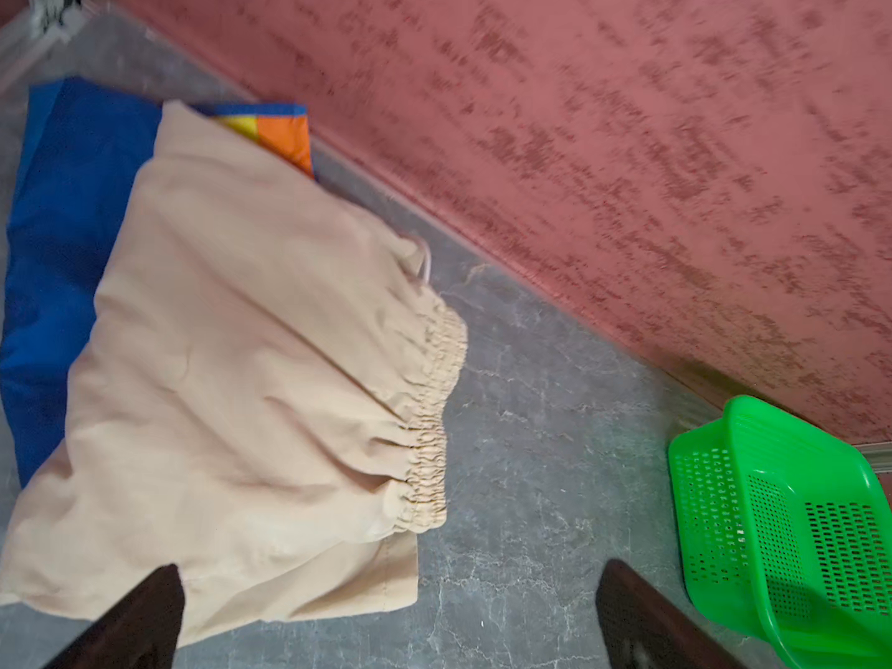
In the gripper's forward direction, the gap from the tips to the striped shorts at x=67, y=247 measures twenty-one centimetres.
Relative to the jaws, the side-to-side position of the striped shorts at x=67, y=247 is twenty-one centimetres to the left.
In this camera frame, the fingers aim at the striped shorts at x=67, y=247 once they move up.
